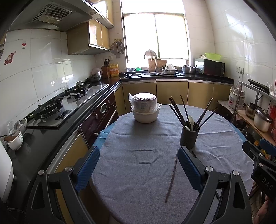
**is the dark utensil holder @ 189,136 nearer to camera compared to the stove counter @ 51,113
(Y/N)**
Y

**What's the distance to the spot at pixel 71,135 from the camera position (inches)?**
14.4 in

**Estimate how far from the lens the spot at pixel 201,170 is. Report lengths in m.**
0.068 m

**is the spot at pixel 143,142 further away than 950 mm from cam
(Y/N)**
N

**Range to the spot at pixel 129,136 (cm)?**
53.3 cm

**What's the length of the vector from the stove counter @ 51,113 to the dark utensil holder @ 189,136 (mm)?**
716 mm

